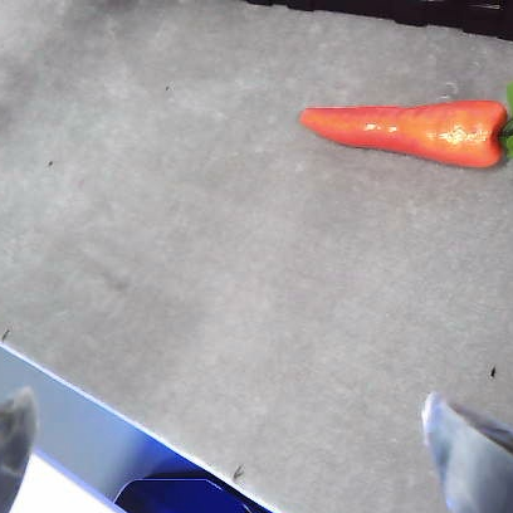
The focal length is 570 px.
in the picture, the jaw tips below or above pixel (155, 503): Above.
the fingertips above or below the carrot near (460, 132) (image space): Below.
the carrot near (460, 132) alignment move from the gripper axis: Right 5.5 inches, then up 1.6 inches.
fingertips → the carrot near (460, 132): 11.4 inches.
